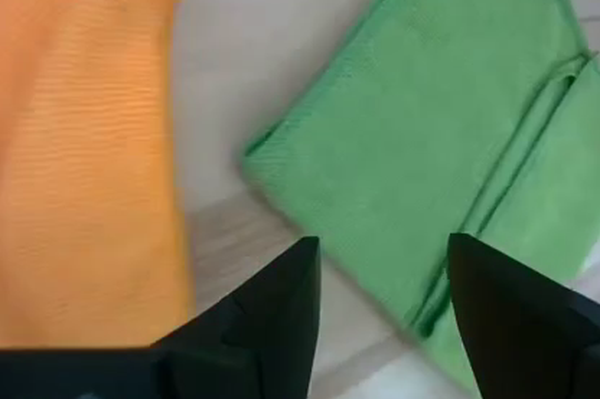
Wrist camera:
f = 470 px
[request] How far are the tips of the gripper jaws from the yellow towel at [28, 236]? No need to be exact.
[reply] 0.10m.
[request] Tell me how much farther the gripper must advance to line up with the green towel at [460, 128]. No need to be exact.
[reply] 0.13m.
[request] Relative to the gripper, how far over to the left or right is the green towel at [460, 128]? No need to be exact.
[reply] 0.05m right.
